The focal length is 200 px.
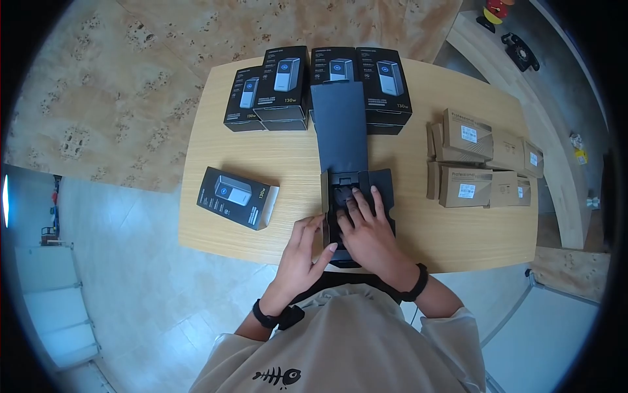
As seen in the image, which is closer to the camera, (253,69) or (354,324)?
(354,324)

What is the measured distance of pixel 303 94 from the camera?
367mm

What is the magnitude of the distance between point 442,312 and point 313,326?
0.257 metres

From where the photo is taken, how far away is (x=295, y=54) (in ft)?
1.207

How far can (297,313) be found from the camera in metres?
0.369

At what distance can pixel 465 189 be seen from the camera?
0.343 meters

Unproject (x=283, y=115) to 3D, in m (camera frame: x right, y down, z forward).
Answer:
(-0.058, -0.186, 0.416)

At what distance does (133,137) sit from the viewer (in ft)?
2.350

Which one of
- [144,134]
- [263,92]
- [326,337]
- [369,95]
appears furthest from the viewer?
[144,134]

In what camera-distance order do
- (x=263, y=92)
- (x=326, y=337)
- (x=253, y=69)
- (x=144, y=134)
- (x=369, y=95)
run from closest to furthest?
(x=326, y=337) → (x=369, y=95) → (x=263, y=92) → (x=253, y=69) → (x=144, y=134)

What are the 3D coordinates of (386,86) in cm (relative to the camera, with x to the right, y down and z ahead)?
(15.3, -22.7, 33.6)

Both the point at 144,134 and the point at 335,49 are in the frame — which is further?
the point at 144,134

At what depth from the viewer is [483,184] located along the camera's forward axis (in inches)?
12.84

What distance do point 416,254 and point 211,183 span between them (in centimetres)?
51.7

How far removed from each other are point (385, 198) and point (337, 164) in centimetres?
11.7

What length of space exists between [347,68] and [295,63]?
0.114 meters

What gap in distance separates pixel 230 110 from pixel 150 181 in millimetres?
1081

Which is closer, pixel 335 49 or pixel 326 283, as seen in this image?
pixel 335 49

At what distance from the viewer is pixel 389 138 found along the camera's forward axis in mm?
467

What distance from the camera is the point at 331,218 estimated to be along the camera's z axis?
397 millimetres

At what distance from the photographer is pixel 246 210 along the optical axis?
0.422m

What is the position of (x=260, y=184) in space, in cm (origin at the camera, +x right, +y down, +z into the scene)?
(-10.6, -3.3, 42.5)

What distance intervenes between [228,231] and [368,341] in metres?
0.414
